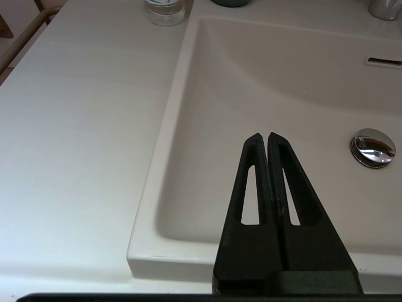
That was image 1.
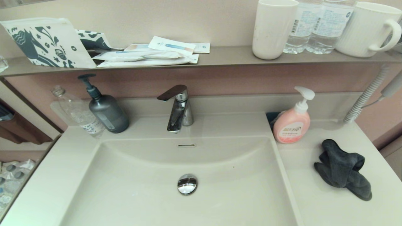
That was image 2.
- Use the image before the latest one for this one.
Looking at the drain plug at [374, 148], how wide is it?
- around 2.4 inches
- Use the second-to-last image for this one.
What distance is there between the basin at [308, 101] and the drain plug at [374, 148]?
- around 4.9 inches
